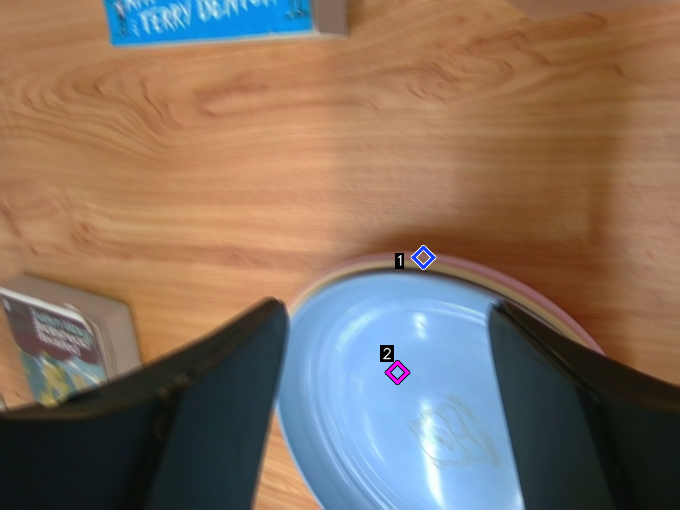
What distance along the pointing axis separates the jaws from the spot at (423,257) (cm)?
4.7
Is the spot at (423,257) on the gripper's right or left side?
right
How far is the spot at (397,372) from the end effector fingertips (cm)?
10.4
